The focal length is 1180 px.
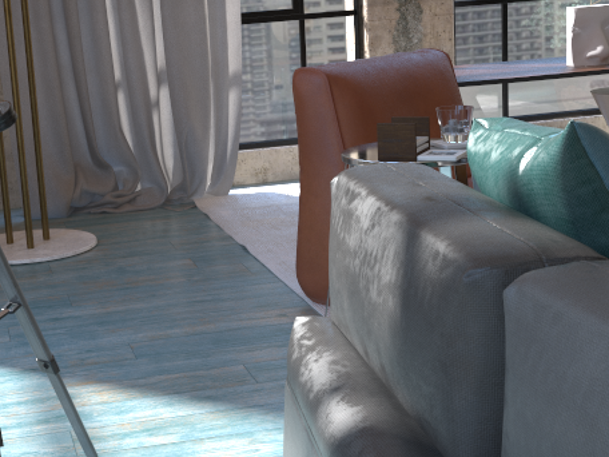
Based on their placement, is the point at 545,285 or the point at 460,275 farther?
the point at 460,275

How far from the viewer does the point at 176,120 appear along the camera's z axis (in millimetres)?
5458

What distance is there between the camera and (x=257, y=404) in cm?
300

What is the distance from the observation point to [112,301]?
3.98 m

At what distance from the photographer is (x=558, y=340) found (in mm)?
1409

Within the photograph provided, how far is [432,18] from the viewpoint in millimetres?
6102

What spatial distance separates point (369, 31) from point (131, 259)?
210 centimetres

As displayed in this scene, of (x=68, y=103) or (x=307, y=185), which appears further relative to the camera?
(x=68, y=103)

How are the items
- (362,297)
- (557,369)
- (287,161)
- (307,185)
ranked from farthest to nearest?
1. (287,161)
2. (307,185)
3. (362,297)
4. (557,369)

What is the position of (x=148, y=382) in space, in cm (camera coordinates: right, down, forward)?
(-42, 42, 318)

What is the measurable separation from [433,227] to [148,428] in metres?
1.28

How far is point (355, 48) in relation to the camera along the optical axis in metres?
6.11

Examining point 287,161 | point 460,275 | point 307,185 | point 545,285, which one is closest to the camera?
point 545,285

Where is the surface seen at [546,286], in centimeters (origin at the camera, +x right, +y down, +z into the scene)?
(29, 7, 148)

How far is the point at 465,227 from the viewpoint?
1.79 meters

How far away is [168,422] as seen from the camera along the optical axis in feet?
9.50

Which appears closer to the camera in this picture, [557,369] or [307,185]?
[557,369]

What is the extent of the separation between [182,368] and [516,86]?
3.62 metres

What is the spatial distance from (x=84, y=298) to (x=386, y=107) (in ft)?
3.97

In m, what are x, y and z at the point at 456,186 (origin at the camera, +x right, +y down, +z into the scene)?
(0.26, -0.07, 2.12)

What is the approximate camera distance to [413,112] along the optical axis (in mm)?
3903

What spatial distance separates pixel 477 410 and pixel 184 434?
1.30 m

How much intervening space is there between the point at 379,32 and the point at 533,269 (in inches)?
179
